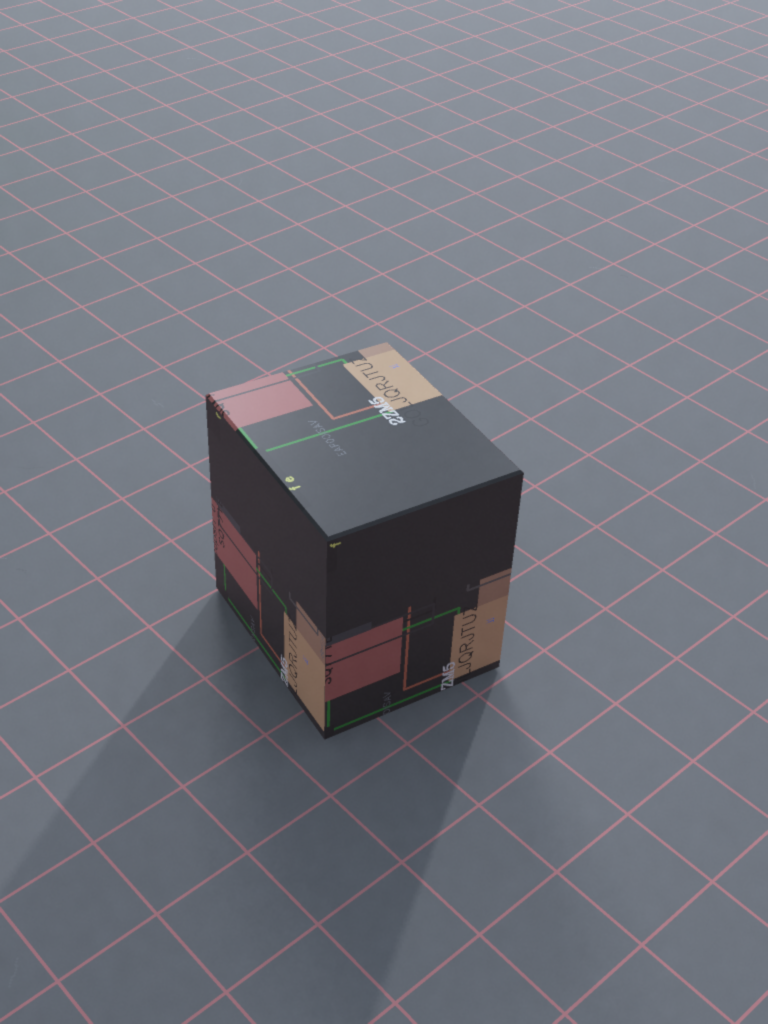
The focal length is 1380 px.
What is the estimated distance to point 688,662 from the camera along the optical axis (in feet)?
1.35

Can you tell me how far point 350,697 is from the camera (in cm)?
37.6

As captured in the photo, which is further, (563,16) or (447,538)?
(563,16)

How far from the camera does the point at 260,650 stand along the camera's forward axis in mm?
408

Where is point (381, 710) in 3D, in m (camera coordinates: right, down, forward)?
(-0.001, 0.056, 0.387)

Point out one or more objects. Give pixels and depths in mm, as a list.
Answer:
- box (361,533): 340 mm

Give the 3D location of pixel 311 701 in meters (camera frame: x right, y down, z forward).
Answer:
(-0.020, 0.052, 0.381)

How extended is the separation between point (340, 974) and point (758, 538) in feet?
0.69

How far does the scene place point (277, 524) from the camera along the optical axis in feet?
1.19

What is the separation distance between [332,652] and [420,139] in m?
0.39

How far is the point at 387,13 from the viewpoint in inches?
32.16

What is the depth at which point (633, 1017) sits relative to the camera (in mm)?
321

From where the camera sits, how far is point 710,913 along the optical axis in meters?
0.34

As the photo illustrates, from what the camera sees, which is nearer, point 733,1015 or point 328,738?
point 733,1015

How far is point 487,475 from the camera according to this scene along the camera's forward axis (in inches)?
14.03

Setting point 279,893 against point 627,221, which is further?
point 627,221

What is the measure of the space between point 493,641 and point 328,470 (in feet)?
0.26

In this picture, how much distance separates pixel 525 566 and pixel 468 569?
0.07 metres
